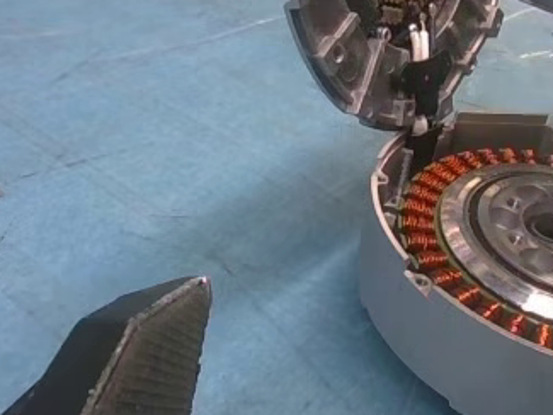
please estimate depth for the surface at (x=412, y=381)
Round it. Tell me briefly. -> 15 centimetres, roughly.
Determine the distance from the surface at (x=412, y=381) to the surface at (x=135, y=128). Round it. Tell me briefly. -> The distance is about 12 centimetres.
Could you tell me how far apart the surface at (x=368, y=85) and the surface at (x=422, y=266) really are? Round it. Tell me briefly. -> About 4 centimetres, straight-line.
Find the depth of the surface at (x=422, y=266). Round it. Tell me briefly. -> 14 centimetres from the camera.
